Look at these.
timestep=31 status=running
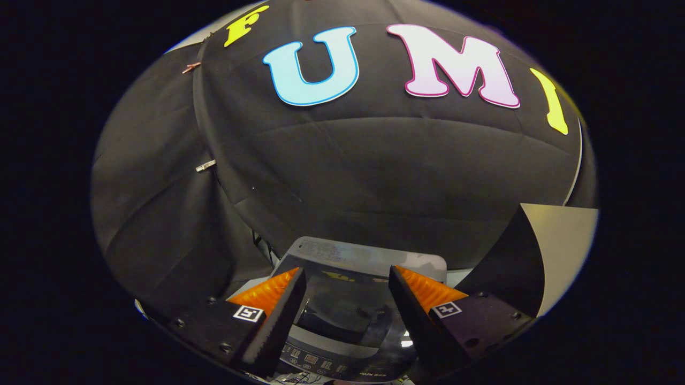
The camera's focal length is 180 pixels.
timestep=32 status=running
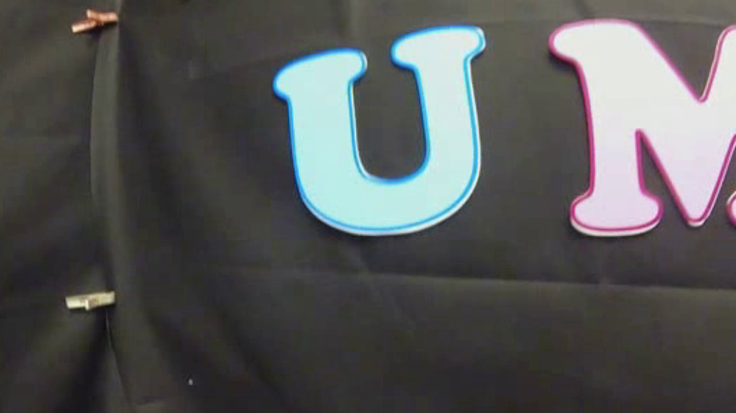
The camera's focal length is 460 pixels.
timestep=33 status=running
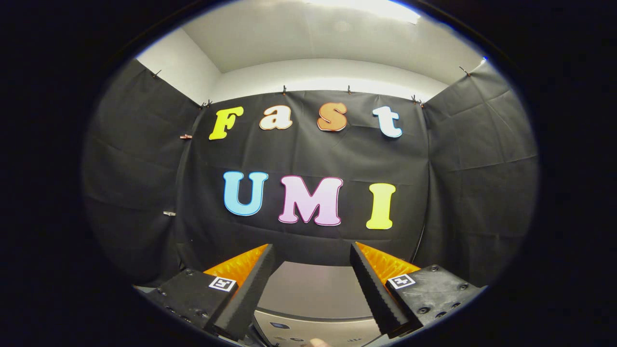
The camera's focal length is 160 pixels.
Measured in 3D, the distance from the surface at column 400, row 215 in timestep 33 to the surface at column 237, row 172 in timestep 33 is 42.7 in.
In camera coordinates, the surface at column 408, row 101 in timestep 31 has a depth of 14.8 in.
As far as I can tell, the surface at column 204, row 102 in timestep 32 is 32.3 in from the camera.
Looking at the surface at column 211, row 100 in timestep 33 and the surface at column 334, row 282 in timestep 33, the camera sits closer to the surface at column 334, row 282 in timestep 33.
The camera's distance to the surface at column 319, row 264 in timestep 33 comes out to 31.9 in.
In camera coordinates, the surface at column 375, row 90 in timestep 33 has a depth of 41.9 in.
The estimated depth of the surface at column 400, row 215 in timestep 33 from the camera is 32.7 in.
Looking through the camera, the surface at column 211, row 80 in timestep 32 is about 32.0 in away.
